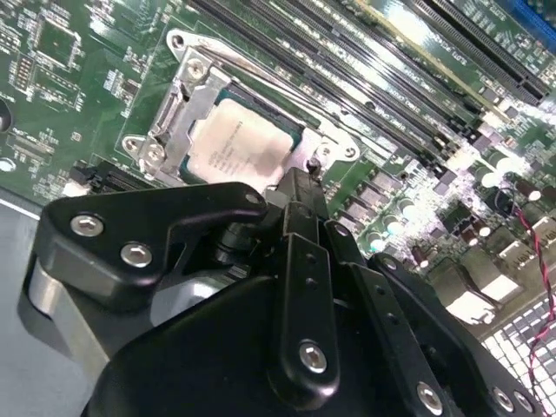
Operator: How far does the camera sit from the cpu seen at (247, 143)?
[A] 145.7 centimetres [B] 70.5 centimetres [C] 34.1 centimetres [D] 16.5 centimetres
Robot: [D] 16.5 centimetres
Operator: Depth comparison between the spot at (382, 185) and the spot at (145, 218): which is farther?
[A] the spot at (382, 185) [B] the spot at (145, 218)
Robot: [A] the spot at (382, 185)
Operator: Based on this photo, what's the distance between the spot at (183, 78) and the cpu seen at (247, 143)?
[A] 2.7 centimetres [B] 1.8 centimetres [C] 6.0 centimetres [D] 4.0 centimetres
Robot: [D] 4.0 centimetres
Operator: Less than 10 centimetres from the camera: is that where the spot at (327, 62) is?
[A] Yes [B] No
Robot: [B] No
